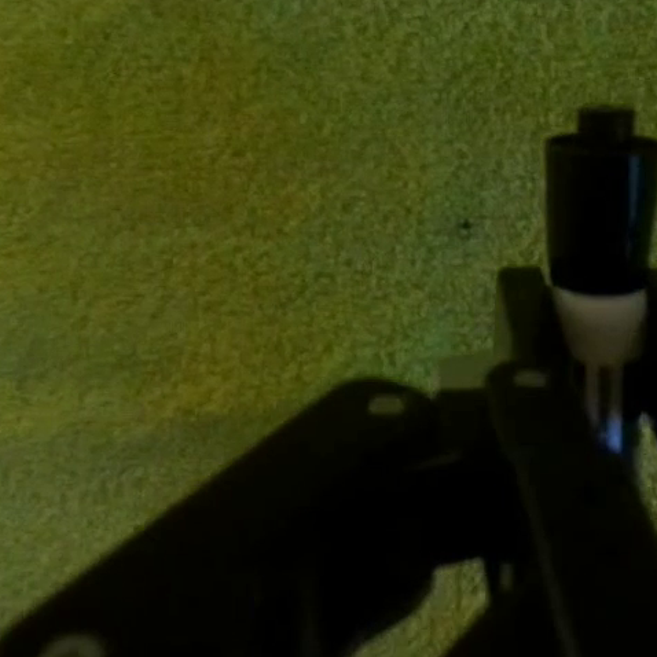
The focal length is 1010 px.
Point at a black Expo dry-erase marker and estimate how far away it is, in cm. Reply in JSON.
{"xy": [601, 164], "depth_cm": 15.1}
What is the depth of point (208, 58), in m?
0.23
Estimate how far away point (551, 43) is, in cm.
20.9
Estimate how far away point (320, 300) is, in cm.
23.4
